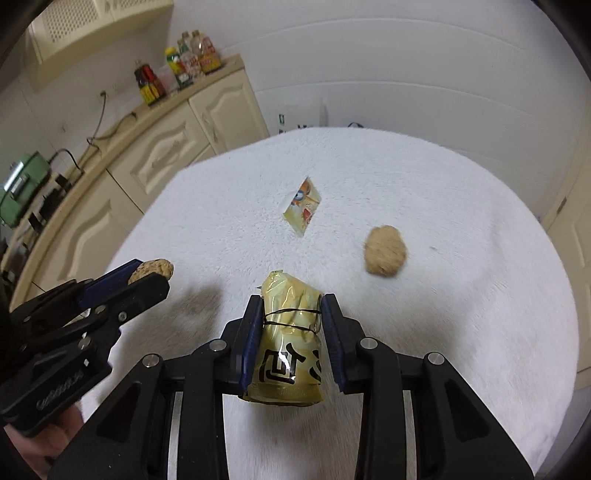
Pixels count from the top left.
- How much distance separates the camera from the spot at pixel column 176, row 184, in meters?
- 0.295 m.
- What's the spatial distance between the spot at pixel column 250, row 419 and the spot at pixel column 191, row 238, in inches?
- 7.1 in.
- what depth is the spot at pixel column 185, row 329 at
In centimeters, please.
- 16.5 cm.
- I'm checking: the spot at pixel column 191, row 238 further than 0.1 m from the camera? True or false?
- True.
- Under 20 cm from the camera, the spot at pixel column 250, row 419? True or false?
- True.
